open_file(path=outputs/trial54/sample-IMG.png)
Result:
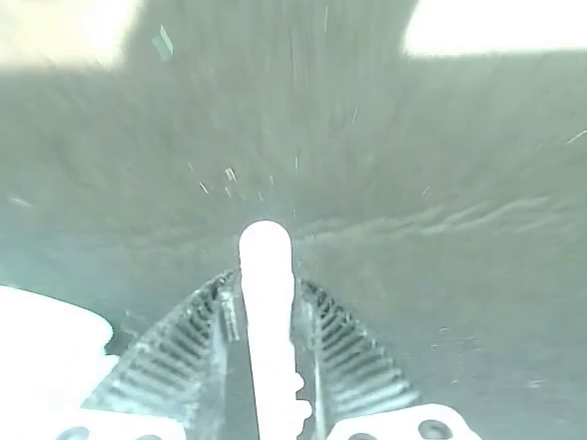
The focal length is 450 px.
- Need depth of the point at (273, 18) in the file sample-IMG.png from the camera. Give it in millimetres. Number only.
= 230
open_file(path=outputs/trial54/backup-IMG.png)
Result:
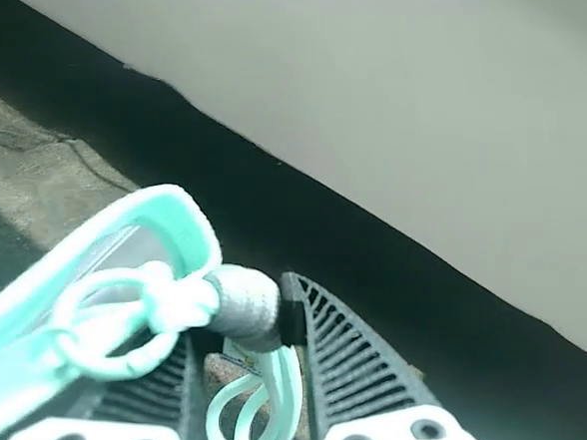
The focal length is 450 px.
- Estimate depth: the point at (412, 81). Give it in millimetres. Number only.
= 296
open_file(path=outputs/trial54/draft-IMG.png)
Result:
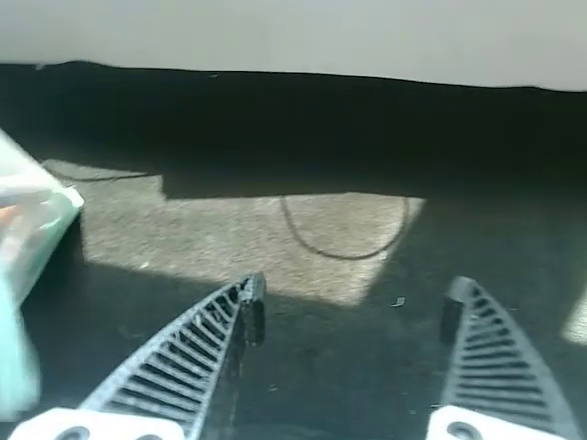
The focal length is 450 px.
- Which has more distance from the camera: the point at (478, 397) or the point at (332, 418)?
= point at (332, 418)
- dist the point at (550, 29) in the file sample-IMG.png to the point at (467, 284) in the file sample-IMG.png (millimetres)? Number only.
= 138
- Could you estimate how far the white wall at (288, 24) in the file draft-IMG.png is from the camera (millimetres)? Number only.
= 350
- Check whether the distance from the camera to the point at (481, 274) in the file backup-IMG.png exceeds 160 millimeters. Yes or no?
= yes
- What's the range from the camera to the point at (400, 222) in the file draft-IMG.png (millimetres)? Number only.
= 368
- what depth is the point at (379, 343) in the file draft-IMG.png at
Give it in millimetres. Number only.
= 333
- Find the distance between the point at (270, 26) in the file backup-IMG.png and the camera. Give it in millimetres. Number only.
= 297
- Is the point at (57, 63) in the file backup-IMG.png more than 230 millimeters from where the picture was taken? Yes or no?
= yes
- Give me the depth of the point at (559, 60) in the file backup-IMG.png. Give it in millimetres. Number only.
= 258
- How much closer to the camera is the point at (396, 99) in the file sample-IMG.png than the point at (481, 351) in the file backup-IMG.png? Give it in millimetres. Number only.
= 90
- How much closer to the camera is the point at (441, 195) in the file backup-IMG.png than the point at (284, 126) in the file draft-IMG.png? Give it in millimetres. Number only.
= 68
